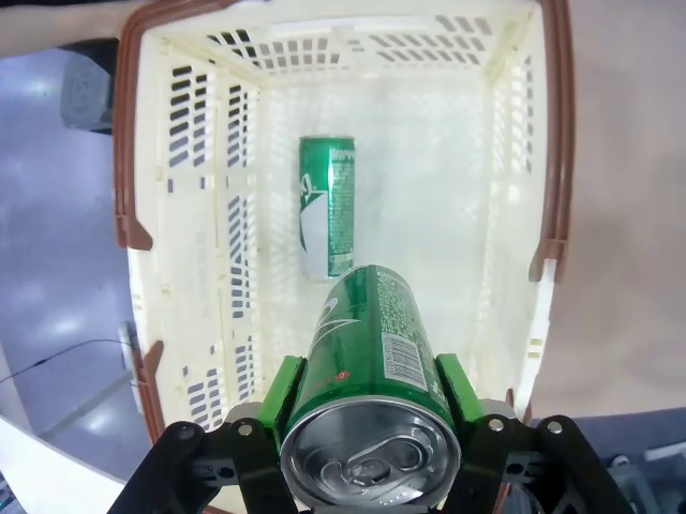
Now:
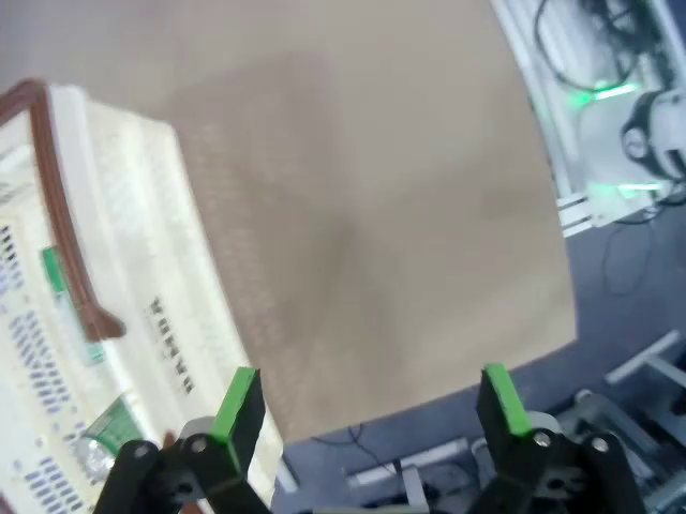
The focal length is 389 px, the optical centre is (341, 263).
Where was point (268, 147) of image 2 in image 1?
[584, 141]
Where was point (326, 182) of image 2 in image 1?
[617, 195]
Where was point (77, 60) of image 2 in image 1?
out of view
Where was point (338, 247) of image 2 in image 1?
[605, 256]
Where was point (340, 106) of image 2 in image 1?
[645, 136]
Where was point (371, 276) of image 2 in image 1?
[617, 291]
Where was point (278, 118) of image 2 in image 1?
[598, 120]
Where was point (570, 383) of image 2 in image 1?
[615, 446]
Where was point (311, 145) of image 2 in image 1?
[617, 157]
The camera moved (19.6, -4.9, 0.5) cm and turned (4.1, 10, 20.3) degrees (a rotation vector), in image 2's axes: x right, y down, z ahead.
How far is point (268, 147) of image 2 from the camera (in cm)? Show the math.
Match in image 1: (584, 141)
Lens distortion: too large to triangulate
Estimated depth ≈ 35.2 cm
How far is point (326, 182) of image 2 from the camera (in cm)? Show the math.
Match in image 1: (617, 195)
Lens distortion: too large to triangulate
Estimated depth ≈ 36.0 cm
